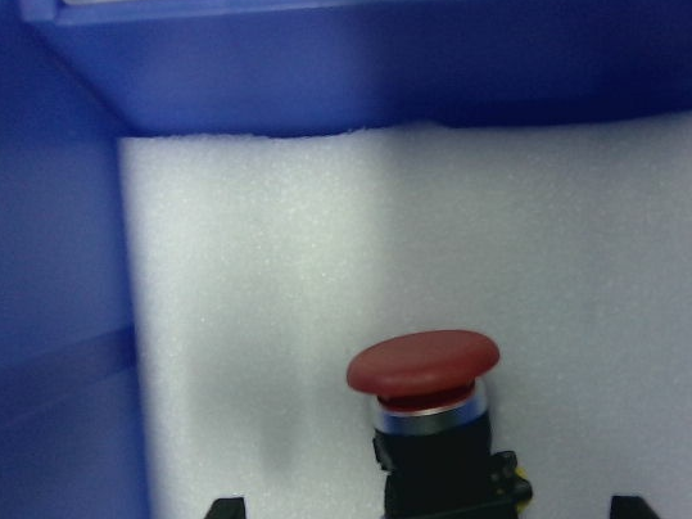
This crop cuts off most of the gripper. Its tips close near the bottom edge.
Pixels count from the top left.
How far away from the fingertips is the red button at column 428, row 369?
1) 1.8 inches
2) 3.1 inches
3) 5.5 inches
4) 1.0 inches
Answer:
1)
